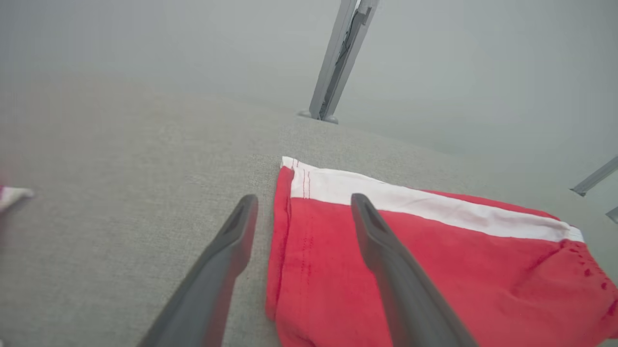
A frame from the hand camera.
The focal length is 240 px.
What's the camera's distance to pixel (42, 119) (m)?
Answer:
About 0.214 metres.
What's the camera's distance to pixel (477, 325) (m)?
Answer:
About 0.148 metres.
What's the camera's distance to pixel (432, 154) (m)?
Answer:
About 0.381 metres.
What's the camera's distance to pixel (397, 59) (m)?
Answer:
About 0.561 metres.
What's the camera's distance to pixel (435, 91) (m)?
Answer:
About 0.610 metres.
